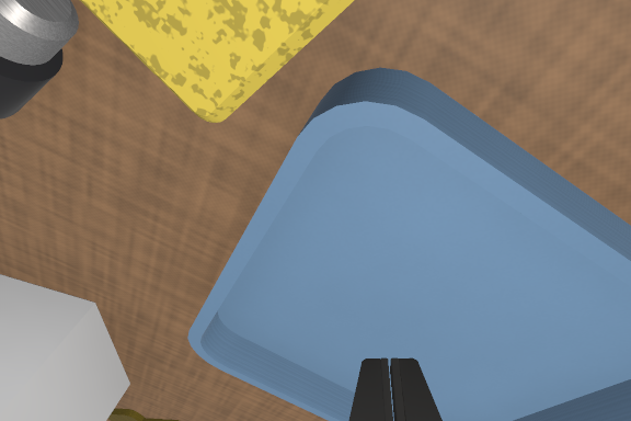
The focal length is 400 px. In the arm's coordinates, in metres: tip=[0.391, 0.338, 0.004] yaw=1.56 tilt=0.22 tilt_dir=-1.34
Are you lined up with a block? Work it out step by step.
Block: at (53, 377)
Spot straight below the gripper: (393, 331)
Error right in the image ≈ -0.123 m
Error up in the image ≈ -0.028 m
Image right, in the arm's axes = (cos(yaw), sin(yaw)) = (cos(1.56), sin(1.56)) = (0.011, 1.000)
Image up, in the arm's axes = (-sin(yaw), cos(yaw)) = (-1.000, 0.011)
Move = error right × image right + error up × image up = -0.123 × (0.011, 1.000) + (-0.028) × (-1.000, 0.011) = (0.027, -0.123) m
Target = tip + move = (0.391, 0.338) + (0.027, -0.123) = (0.418, 0.215) m
Length of the move = √(0.027² + (-0.123)²) = 0.126 m
Lined up (within 0.02 m)? 0.126 ≥ 0.02, so no
